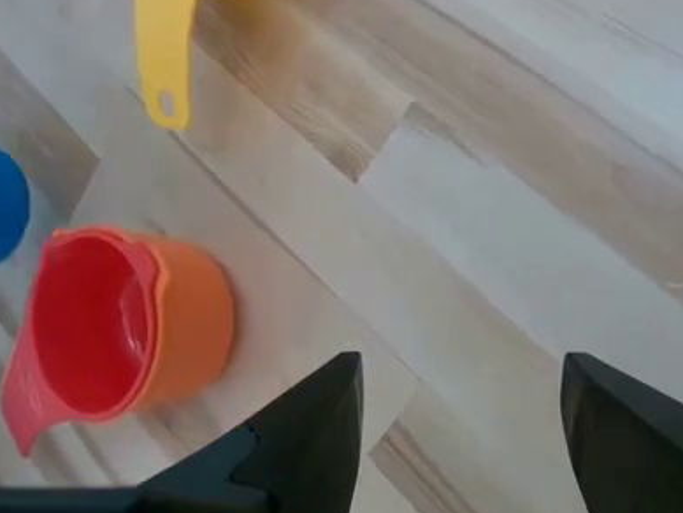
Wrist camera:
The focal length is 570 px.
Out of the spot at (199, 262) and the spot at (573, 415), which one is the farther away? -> spot at (199, 262)
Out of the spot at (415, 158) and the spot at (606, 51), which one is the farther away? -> spot at (415, 158)
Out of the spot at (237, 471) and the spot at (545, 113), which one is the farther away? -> spot at (545, 113)
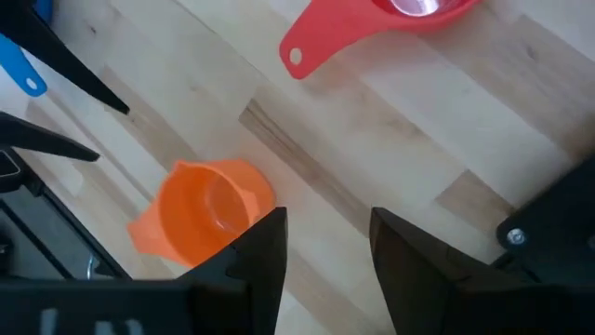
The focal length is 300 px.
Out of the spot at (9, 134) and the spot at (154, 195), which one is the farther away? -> spot at (154, 195)
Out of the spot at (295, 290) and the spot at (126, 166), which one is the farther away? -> spot at (126, 166)
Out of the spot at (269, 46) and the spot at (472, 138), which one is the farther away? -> spot at (269, 46)
